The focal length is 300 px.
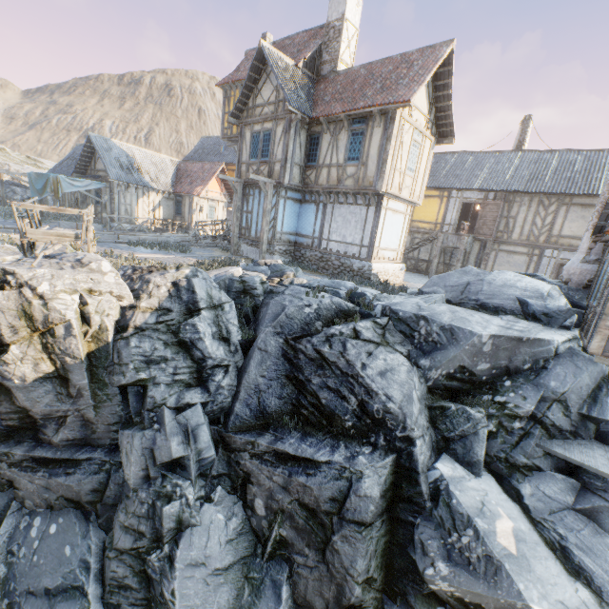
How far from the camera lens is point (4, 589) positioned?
7191 mm

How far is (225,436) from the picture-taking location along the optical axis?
8023 millimetres

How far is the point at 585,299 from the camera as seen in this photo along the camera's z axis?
1063 cm

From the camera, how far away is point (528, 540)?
25.0 ft

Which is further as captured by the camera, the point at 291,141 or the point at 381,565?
the point at 291,141

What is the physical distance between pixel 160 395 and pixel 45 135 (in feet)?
333

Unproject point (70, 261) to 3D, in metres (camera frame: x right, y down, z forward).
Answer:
(-6.02, -1.12, 7.85)

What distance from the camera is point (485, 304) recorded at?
34.5 feet

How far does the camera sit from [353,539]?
6.98 meters

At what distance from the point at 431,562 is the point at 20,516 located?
1045 centimetres

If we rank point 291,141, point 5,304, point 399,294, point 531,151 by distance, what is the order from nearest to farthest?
1. point 5,304
2. point 399,294
3. point 291,141
4. point 531,151

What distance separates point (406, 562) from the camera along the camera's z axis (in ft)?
25.3

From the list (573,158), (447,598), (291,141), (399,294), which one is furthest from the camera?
(573,158)

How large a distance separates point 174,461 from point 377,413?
17.3 feet

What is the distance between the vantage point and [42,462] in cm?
768

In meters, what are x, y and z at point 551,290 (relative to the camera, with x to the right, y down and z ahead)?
(8.63, -0.48, 10.64)

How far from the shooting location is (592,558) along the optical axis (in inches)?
311

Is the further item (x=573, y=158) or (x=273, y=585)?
(x=573, y=158)

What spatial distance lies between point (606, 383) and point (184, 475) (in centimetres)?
1243

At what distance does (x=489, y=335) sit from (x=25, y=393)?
471 inches

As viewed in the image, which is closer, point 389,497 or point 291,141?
point 389,497

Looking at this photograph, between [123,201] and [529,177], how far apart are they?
27.6 metres

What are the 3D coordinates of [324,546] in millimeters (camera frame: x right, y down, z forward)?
(483, 5723, 7195)
